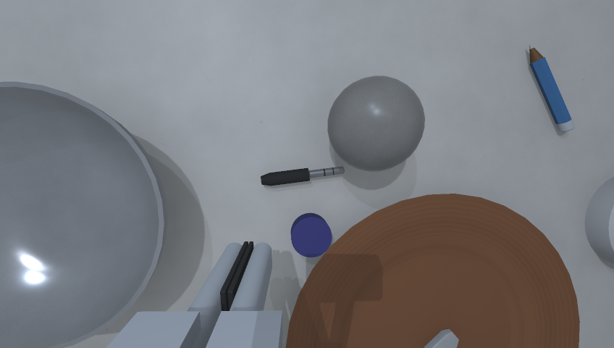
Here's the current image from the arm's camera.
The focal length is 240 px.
Is the ball at (376, 123) farther from the camera than the plate at (438, 281)? Yes or no? Answer: no
Depth estimate for the bowl at (72, 218), please. (in inches) Answer: 7.3 inches
Length of the straight line joining the plug at (297, 175) and the ball at (376, 123) (inches)? Answer: 3.0 inches
What depth does the camera see the plug at (297, 175) at (inches)? Answer: 7.5 inches
Do you think the pencil at (550, 90) or pixel (55, 86) is closer to the camera? Answer: pixel (55, 86)
